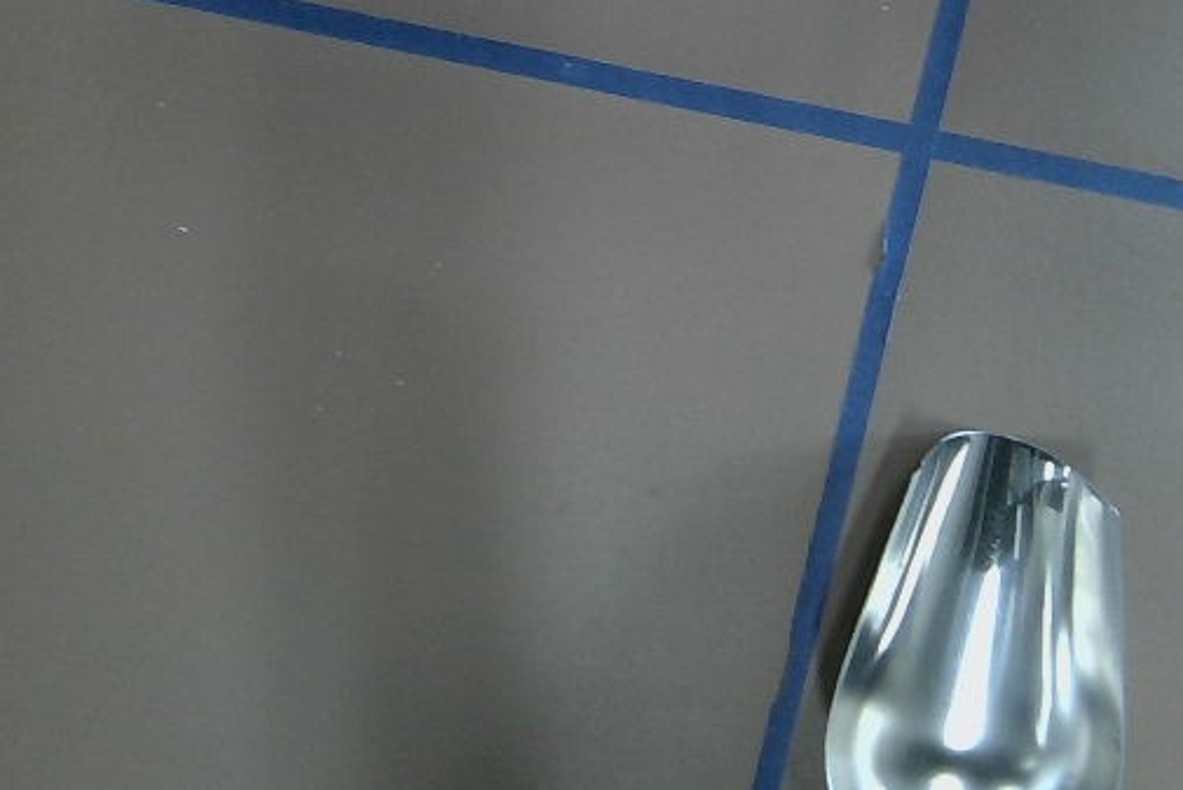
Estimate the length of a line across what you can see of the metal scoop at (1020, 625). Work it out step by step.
Real size: about 9.4 cm
Edges: (858, 625), (1120, 625)
Size in pixels = 1120 - 858 = 262 px
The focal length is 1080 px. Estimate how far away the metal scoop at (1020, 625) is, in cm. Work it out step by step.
Depth = focal length * real size / size in pixels = 1080 * 9.4 / 262 = 38.7 cm
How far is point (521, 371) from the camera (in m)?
0.377
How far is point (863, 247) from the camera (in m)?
0.373
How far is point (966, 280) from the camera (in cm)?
37.4
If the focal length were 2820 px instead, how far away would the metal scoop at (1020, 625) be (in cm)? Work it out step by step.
Depth = focal length * real size / size in pixels = 2820 * 9.4 / 262 = 101.2 cm
